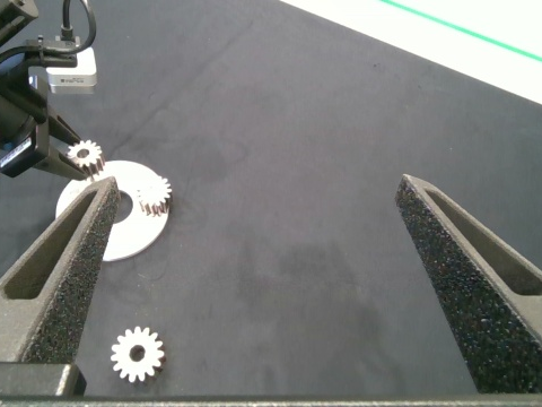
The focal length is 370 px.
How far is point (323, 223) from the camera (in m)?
0.463
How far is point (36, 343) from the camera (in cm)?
7.0
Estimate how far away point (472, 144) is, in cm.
53.4
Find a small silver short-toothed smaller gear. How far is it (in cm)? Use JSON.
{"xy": [137, 356], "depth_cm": 36.8}
